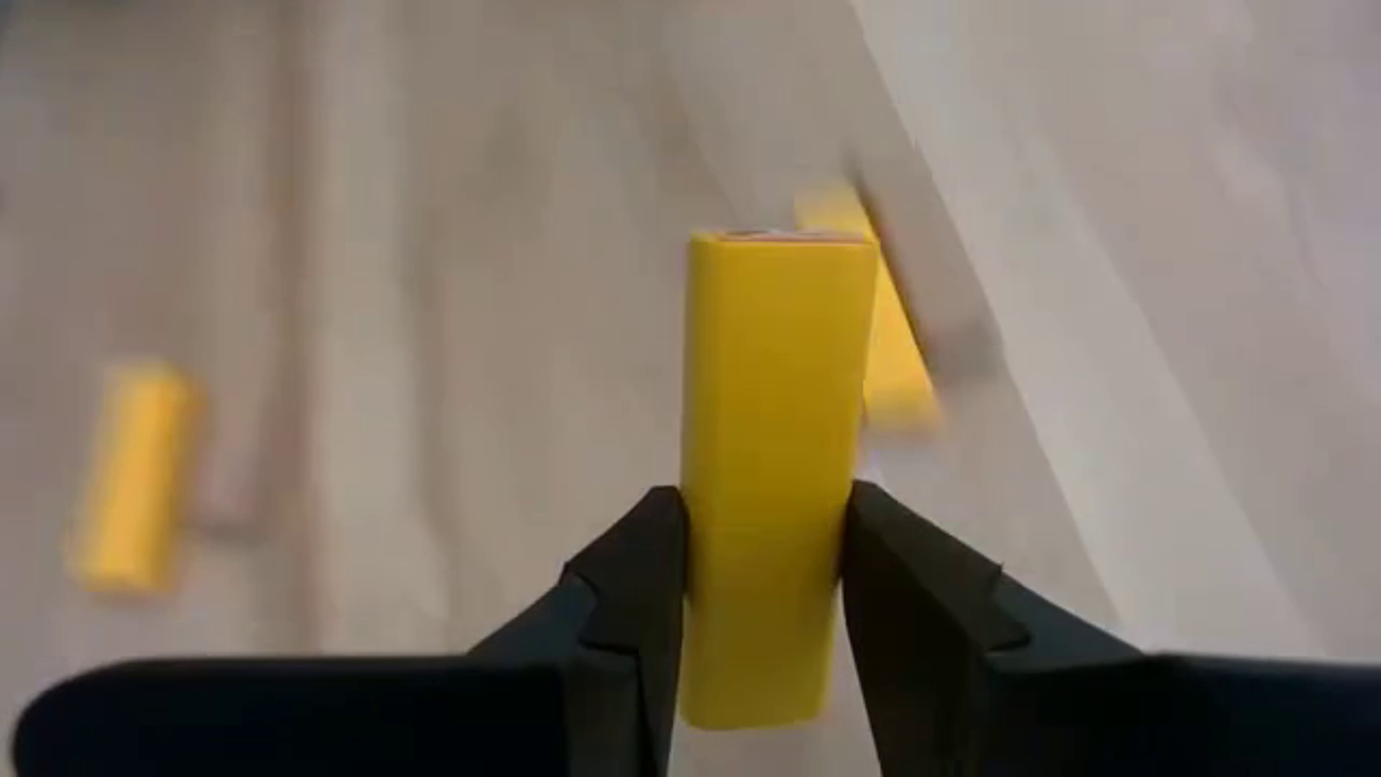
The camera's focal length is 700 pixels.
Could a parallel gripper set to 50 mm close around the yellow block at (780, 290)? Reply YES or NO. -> YES
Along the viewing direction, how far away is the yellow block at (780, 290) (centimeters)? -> The camera is 8.7 cm from the yellow block at (780, 290).
